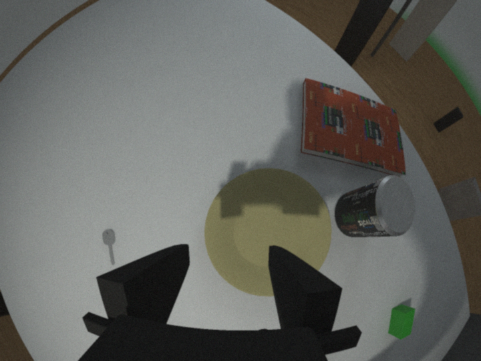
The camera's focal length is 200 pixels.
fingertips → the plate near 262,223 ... 5 in.
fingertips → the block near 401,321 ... 14 in.
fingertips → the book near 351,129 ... 12 in.
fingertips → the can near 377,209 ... 7 in.
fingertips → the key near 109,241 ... 9 in.
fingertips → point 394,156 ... 14 in.
